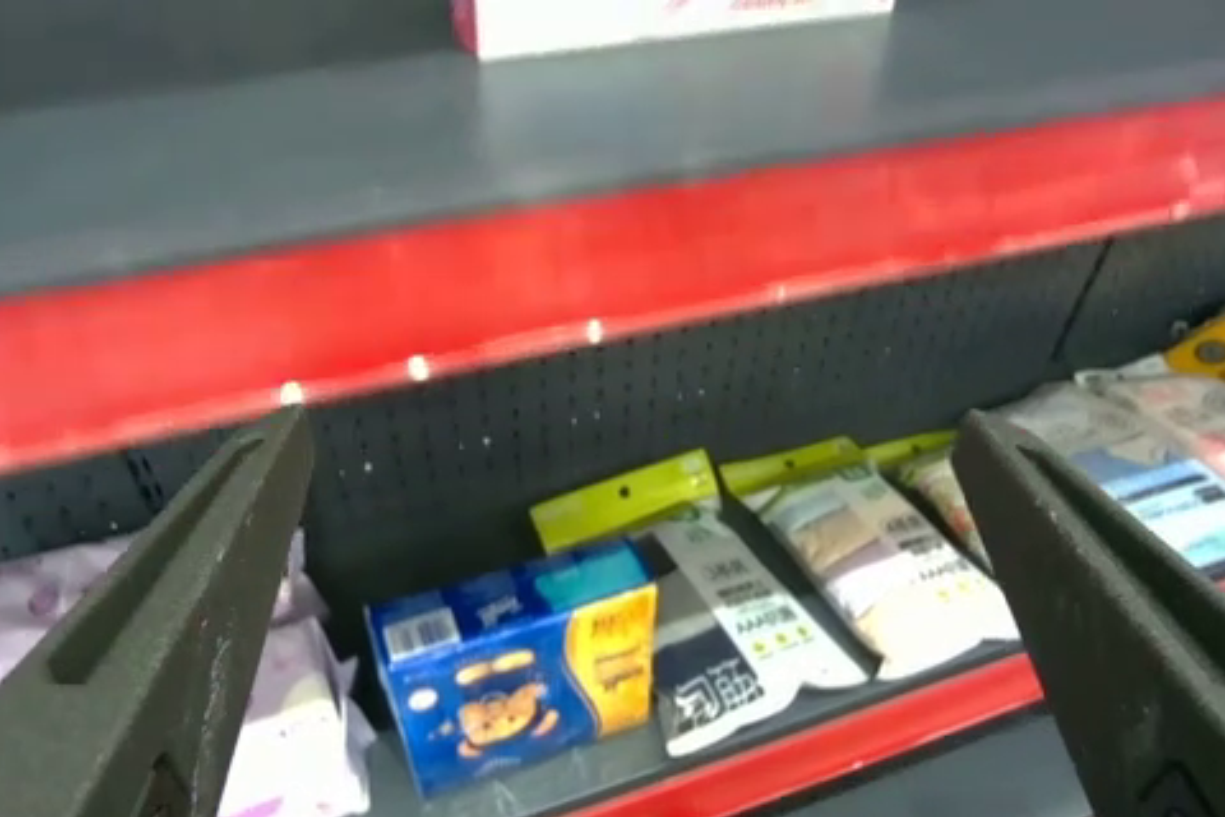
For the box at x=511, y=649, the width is 15.6 cm.
